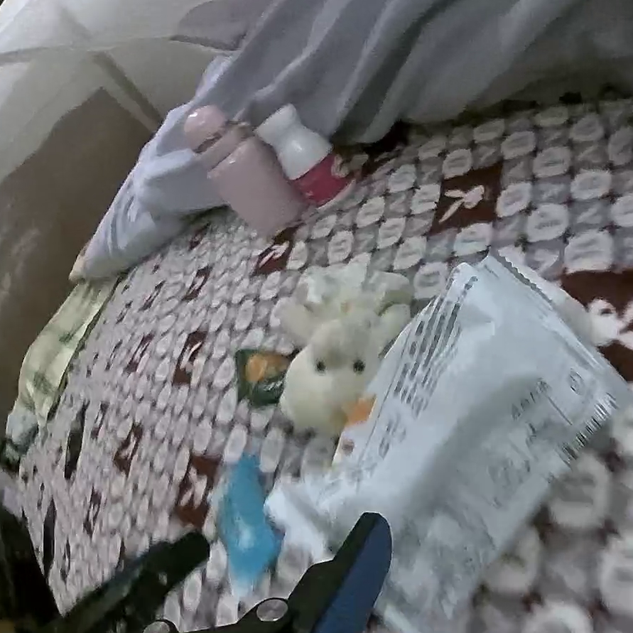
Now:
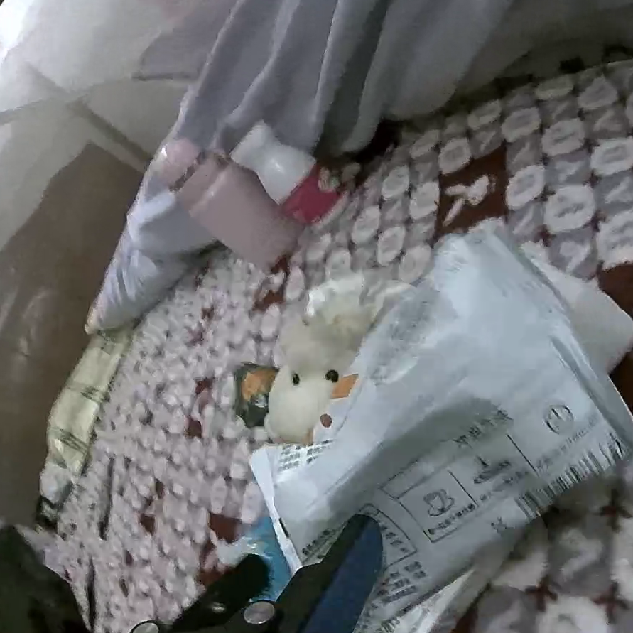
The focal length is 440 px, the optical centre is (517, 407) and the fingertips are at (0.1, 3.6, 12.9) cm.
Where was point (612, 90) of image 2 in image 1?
[600, 127]
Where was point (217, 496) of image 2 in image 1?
[200, 438]
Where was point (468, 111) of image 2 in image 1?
[474, 125]
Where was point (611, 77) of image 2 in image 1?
[601, 115]
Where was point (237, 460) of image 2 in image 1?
[225, 406]
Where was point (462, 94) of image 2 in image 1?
[473, 110]
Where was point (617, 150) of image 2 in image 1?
[594, 179]
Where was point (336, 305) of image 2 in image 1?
[344, 292]
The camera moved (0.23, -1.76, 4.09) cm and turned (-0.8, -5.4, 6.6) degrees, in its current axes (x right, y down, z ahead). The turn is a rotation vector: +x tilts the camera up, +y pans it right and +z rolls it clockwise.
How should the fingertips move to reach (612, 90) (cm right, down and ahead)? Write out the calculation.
Match in image 1: (600, 127)
Lens distortion: too large to triangulate
Depth ≈ 18.5 cm
Right of the camera ≈ 5.0 cm
Down from the camera ≈ -16.8 cm
Offset = (right, down, depth) − fingertips = (5.0, -16.8, 18.5) − (0.1, 3.6, 12.9) = (4.9, -20.4, 5.6) cm
Between the fingers? no
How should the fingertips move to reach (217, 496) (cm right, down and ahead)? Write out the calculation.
Match in image 1: (200, 438)
Lens distortion: too large to triangulate
Depth ≈ 26.1 cm
Right of the camera ≈ -22.0 cm
Down from the camera ≈ 6.5 cm
Offset = (right, down, depth) − fingertips = (-22.0, 6.5, 26.1) − (0.1, 3.6, 12.9) = (-22.1, 2.9, 13.2) cm
Between the fingers? no
